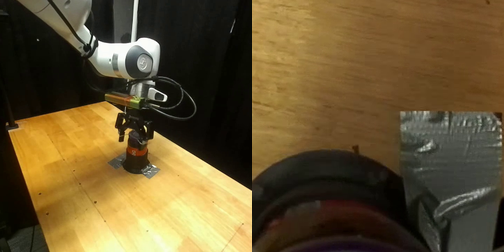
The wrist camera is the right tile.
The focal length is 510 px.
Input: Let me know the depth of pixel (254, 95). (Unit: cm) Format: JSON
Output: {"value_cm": 24.6}
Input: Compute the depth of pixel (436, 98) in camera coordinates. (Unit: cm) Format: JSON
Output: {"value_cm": 25.7}
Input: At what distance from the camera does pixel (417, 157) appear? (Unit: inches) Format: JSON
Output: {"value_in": 10.0}
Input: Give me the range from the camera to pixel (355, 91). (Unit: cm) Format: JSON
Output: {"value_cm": 25.2}
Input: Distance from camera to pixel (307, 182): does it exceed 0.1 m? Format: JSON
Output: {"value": true}
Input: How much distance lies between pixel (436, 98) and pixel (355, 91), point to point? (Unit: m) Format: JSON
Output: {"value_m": 0.038}
